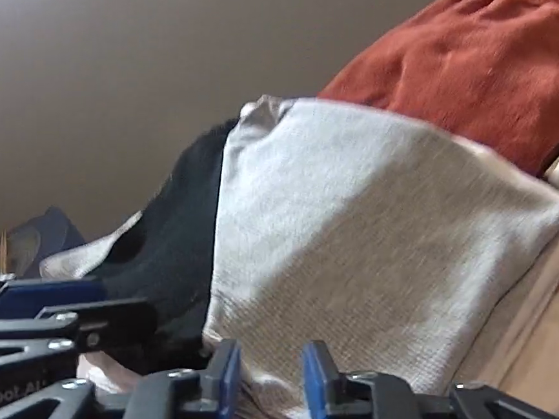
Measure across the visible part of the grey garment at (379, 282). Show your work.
Actual span ≈ 13.8 cm
Endpoints: (214, 264), (503, 297)
Apparent span = sqrt((503 - 214)^2 + (297 - 264)^2) = 291 px
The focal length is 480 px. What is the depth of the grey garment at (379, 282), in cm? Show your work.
Distance = focal length * actual span / apparent span = 480 * 13.8 / 291 = 22.8 cm
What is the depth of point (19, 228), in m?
0.779
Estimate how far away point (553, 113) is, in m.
0.307
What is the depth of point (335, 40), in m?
1.416
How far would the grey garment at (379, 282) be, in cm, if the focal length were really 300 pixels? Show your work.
Distance = focal length * actual span / apparent span = 300 * 13.8 / 291 = 14.2 cm
